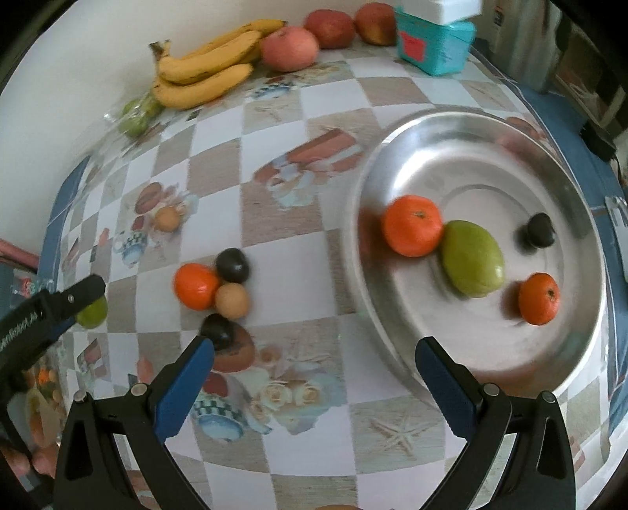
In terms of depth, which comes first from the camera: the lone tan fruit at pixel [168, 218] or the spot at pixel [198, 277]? Closer: the spot at pixel [198, 277]
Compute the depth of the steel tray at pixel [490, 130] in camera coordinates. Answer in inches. 5.4 in or so.
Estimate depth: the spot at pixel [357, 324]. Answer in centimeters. 15.1 cm, roughly.
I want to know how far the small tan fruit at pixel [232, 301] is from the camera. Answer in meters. 0.150 m from the camera.
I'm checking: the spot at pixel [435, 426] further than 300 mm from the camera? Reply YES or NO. NO
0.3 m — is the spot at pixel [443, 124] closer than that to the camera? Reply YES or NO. YES
